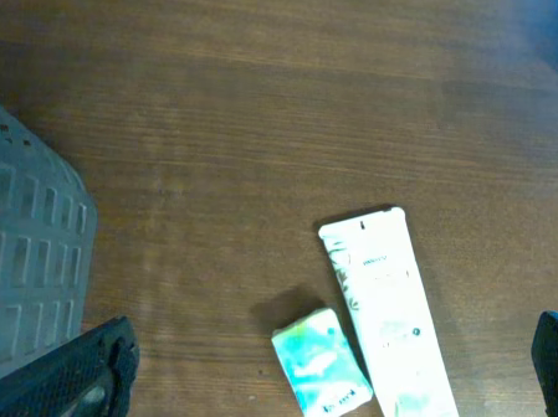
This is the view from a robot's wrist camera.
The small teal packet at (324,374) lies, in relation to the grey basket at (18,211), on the right side of it in the image.
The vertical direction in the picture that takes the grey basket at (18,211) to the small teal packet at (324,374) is down.
